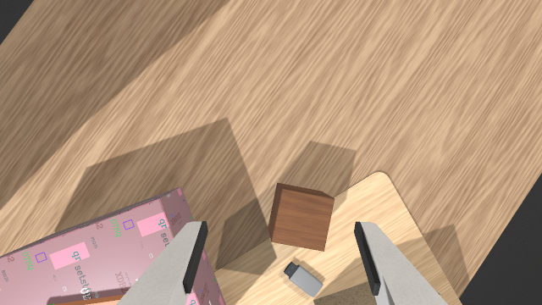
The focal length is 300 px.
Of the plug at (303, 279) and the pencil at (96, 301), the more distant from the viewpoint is the plug.
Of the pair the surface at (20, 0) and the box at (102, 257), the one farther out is the surface at (20, 0).
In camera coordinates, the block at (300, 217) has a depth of 0.279 m.
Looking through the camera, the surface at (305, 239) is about 0.279 m away.
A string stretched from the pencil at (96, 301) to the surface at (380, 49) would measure 0.364 m.
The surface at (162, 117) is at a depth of 0.320 m.
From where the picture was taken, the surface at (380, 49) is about 0.338 m away.
